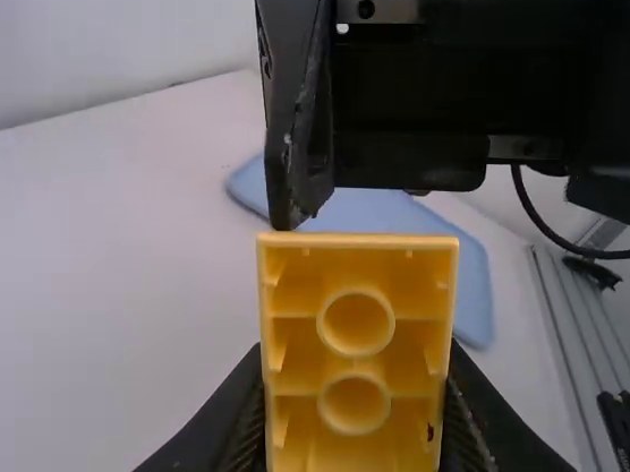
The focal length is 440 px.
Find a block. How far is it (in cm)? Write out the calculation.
Position in the image: (358, 353)
Endpoints: (261, 352), (449, 352)
Apparent size = 449 - 261 = 188 px
Physical size ~ 3.2 cm
Depth = focal length * physical size / apparent size = 440 * 3.2 / 188 = 7.5 cm
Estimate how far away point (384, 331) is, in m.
0.074
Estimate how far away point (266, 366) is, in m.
0.076
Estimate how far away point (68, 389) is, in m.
0.272
